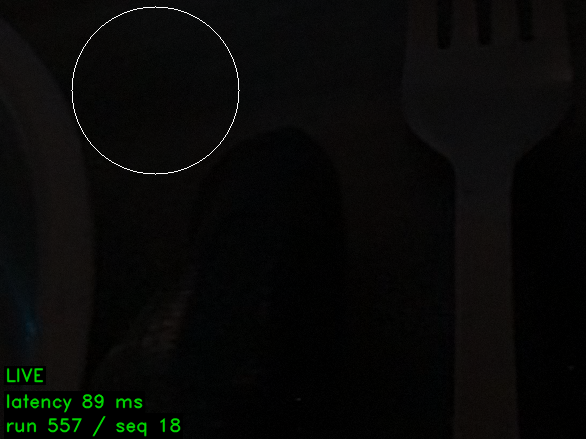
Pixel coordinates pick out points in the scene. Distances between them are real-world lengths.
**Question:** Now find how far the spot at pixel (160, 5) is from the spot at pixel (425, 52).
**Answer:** 5.2 cm

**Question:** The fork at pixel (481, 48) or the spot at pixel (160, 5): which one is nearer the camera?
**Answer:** the fork at pixel (481, 48)

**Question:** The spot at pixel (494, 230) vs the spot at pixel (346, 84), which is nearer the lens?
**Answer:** the spot at pixel (494, 230)

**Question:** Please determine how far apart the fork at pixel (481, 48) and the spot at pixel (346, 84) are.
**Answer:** 2.0 cm

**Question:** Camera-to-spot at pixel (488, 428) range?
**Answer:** 8.6 cm

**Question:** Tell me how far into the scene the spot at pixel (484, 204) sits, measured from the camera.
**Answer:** 10.6 cm

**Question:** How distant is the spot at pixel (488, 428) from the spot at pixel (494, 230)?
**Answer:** 2.6 cm

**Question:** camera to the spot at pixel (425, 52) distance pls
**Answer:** 11.6 cm

